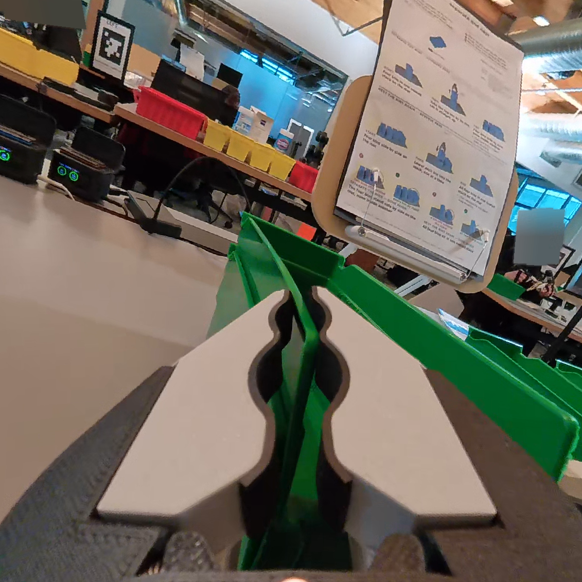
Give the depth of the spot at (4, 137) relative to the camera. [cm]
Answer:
The spot at (4, 137) sits about 56.4 cm away.
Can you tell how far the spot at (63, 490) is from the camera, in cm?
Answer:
Estimated at 6.6 cm.
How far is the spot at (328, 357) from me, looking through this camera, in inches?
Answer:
About 3.9 in from the camera.
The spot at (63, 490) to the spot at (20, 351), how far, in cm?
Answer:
26.8 cm
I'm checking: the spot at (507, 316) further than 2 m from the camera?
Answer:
yes
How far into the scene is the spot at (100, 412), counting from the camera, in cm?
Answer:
Somewhere near 26.7 cm.
